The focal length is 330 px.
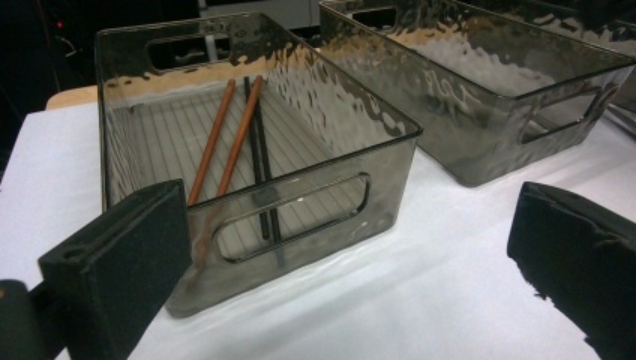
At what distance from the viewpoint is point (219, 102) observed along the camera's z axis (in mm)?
343

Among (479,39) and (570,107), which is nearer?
(570,107)

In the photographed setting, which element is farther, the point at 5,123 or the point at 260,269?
the point at 5,123

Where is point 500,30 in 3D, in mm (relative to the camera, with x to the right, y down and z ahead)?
(192, -158, 341)

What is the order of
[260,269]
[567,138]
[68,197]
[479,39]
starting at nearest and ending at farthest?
[260,269] → [68,197] → [567,138] → [479,39]

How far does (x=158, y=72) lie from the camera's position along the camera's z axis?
33.3cm

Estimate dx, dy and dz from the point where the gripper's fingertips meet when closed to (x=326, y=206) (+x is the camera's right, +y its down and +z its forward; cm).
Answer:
(-0.4, 1.1, 12.1)

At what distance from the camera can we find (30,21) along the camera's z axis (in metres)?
0.98

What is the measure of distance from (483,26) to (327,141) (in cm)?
23.2

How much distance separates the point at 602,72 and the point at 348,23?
21.3 cm

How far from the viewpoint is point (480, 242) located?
213 millimetres

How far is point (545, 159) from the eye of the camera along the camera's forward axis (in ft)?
0.92

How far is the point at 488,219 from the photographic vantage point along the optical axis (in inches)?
8.99

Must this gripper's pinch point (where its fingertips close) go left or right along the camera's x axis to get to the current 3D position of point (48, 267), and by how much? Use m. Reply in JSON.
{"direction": "left", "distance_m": 0.052}

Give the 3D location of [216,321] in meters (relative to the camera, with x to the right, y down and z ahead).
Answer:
(-0.054, 0.075, 0.173)

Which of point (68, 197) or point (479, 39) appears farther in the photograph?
point (479, 39)

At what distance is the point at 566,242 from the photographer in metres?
0.07

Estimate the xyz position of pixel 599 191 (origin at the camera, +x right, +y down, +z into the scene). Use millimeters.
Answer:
(219, 8, 251)

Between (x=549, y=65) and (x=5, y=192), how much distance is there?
0.48 meters

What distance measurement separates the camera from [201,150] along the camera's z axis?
28.2 centimetres

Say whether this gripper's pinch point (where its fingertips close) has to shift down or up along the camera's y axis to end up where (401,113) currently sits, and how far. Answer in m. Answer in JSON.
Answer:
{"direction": "up", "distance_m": 0.047}

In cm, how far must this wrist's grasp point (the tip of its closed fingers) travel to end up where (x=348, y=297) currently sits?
9.2

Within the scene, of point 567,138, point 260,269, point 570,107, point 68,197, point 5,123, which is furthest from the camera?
point 5,123

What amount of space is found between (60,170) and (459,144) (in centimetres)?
31.9

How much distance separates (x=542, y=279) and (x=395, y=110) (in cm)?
13.5

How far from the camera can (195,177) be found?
0.25 m

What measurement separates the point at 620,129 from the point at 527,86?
94mm
